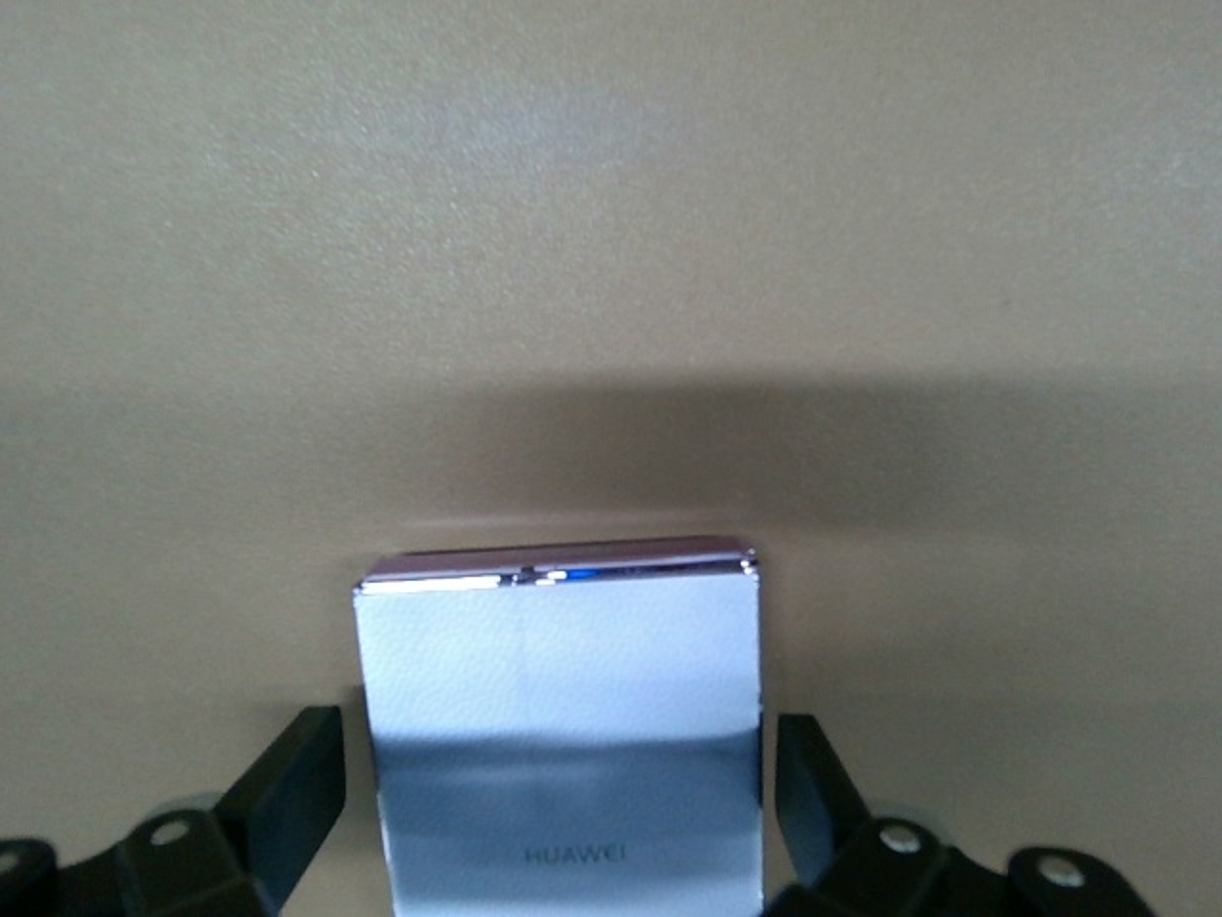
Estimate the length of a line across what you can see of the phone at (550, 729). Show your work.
True span ≈ 7.2 cm
Edges: (371, 733), (759, 726)
Apparent span = sqrt((759 - 371)^2 + (733 - 726)^2) = 388 px
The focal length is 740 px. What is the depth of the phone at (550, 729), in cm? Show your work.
Distance = focal length * true span / apparent span = 740 * 7.2 / 388 = 13.7 cm
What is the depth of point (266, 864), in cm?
11.7
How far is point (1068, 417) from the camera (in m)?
0.141
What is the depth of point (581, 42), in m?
0.131
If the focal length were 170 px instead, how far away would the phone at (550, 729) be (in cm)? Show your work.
Distance = focal length * true span / apparent span = 170 * 7.2 / 388 = 3.2 cm
